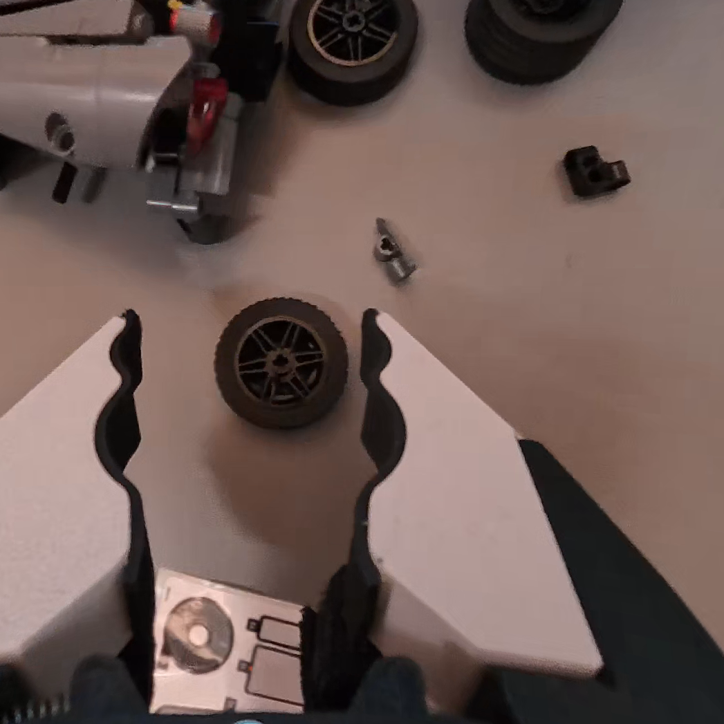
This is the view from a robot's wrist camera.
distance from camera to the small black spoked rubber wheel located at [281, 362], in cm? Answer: 17.9 centimeters
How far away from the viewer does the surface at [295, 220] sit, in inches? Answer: 7.7 inches
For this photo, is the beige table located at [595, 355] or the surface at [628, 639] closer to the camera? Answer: the surface at [628, 639]
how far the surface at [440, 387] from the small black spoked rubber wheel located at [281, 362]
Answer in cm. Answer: 8.2 centimeters
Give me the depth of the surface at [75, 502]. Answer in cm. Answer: 7.2 centimeters
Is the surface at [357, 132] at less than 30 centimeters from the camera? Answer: yep
